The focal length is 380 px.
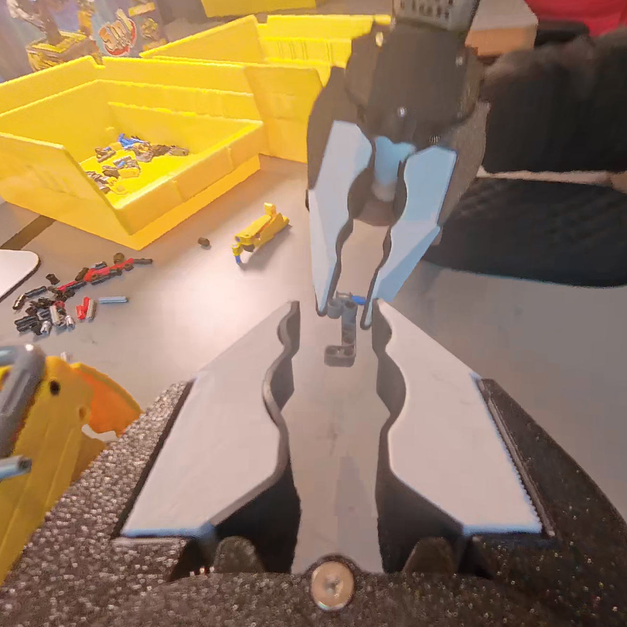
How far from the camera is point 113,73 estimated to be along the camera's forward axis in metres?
0.548

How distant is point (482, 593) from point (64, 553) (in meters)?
0.063

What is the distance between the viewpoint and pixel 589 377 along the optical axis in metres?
0.212

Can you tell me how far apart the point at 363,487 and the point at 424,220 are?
0.142 metres

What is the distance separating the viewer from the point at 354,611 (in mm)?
47

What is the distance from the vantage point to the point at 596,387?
20.7cm

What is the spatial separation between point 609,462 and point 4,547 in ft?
0.798

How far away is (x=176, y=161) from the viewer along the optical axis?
0.534 metres

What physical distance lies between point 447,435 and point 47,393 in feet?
0.403

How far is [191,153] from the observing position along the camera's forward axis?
21.47 inches

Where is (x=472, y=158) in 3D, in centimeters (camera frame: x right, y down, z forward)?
(8.5, -8.0, 20.0)

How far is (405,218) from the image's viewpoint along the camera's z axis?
0.648ft

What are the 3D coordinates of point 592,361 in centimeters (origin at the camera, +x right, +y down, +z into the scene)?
(17.4, 3.1, 22.0)

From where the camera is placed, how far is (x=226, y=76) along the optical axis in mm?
442

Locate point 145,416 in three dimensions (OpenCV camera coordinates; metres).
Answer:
(-0.037, 0.024, 0.086)

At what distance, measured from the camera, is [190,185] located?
1.287 feet

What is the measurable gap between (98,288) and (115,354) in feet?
0.305
